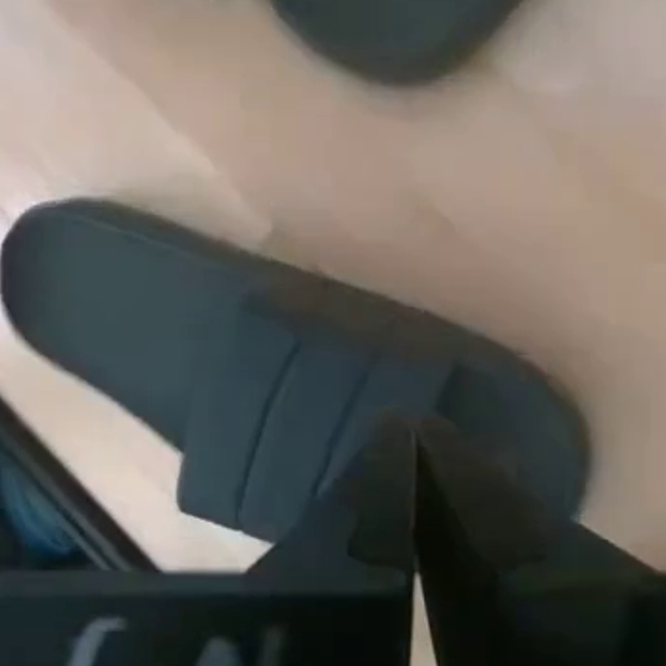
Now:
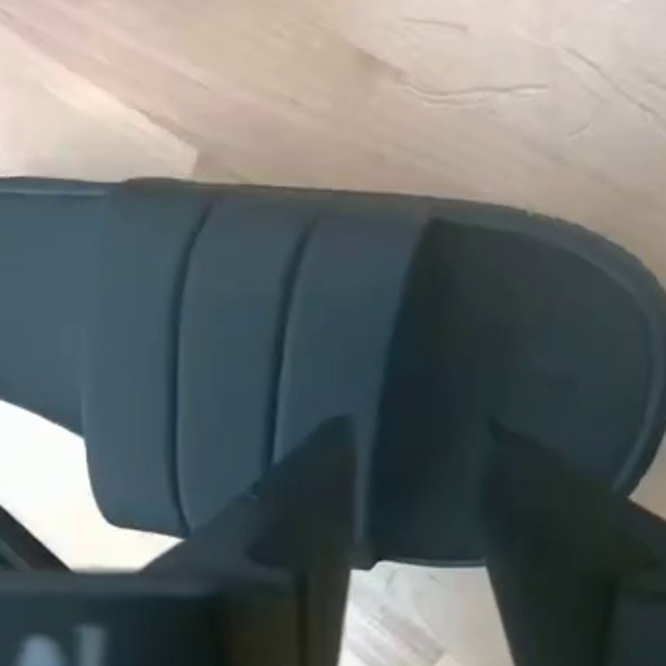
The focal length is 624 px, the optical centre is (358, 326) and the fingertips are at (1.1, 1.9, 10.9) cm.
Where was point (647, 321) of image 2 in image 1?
[569, 441]
